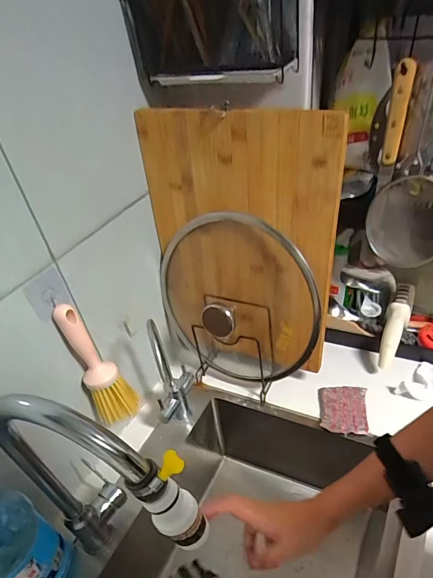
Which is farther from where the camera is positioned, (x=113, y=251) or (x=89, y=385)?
(x=113, y=251)

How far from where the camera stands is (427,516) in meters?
0.36

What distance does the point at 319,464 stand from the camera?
744 millimetres

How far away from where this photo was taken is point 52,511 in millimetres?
488

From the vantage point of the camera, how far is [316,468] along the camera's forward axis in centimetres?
74.3

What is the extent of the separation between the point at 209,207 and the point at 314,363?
33.9 centimetres

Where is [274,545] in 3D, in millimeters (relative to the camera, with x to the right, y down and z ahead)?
(64, 283, 371)

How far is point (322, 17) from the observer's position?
2.152ft

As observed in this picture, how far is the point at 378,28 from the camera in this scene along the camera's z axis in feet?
1.85

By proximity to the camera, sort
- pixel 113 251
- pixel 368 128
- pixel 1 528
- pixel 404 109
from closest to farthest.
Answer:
pixel 1 528 → pixel 404 109 → pixel 368 128 → pixel 113 251

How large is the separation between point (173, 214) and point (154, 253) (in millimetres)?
86

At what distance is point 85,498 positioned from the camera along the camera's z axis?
1.648 ft

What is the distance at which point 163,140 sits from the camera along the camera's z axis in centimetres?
64.4

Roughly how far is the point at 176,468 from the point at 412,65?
0.55m

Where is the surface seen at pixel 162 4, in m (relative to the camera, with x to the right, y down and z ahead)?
(-0.065, -0.347, 0.602)

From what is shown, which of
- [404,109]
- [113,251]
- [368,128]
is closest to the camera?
[404,109]

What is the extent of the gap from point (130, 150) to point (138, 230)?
0.395 ft

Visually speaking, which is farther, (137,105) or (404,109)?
(137,105)

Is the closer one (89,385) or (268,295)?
(89,385)

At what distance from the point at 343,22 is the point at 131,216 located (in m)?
0.43

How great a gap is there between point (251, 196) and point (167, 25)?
9.54 inches

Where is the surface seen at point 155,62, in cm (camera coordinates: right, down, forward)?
(-8.0, -29.6, 63.2)

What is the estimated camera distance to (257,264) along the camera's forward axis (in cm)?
66.4
